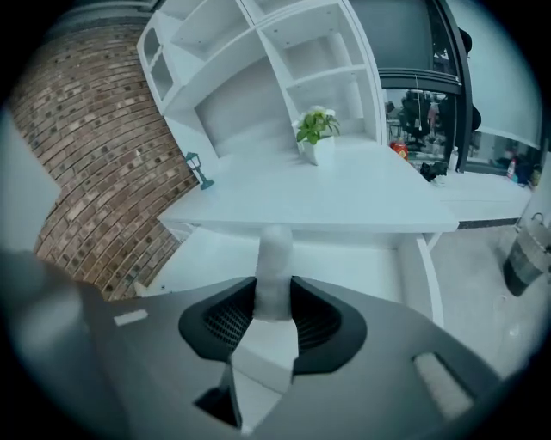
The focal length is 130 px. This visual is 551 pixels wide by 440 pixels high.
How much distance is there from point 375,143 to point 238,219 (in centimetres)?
48.2

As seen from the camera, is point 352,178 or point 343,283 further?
point 352,178

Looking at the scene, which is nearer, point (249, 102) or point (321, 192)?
point (321, 192)

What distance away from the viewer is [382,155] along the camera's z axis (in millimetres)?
268

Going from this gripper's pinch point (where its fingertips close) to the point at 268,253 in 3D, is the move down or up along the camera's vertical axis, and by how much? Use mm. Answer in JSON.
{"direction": "up", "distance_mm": 19}

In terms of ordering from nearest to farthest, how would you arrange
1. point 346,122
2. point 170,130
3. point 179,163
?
1. point 346,122
2. point 170,130
3. point 179,163

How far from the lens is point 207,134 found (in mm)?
852

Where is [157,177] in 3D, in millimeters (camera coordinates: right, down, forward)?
(-763, -251, 644)

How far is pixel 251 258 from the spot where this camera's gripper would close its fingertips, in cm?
24.0

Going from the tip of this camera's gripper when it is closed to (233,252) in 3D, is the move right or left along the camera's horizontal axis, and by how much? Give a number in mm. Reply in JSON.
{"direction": "left", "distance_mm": 120}

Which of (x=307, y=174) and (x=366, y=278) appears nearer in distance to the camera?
(x=366, y=278)

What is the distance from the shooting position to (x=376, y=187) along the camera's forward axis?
19.0cm

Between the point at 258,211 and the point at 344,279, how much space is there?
0.212 metres

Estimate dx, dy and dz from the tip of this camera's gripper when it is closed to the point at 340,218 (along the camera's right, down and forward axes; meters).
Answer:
(0.096, -0.050, 0.064)

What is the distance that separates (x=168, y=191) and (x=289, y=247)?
3.165ft

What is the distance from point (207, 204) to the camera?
0.400 m

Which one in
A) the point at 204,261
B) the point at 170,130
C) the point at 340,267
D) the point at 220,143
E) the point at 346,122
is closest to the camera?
the point at 340,267

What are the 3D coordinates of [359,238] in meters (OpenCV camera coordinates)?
(0.162, 0.043, 0.226)

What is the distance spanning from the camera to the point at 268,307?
0.098m

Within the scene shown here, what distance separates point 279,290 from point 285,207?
16.0 centimetres

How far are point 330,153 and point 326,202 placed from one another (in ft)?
0.608

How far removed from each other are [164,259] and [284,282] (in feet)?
3.178

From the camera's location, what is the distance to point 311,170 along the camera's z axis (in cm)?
32.6

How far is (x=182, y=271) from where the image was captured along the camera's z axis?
332 millimetres

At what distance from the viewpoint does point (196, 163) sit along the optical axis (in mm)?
529

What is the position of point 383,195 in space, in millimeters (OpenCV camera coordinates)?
(170, -33, 171)

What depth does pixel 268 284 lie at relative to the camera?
0.335 feet
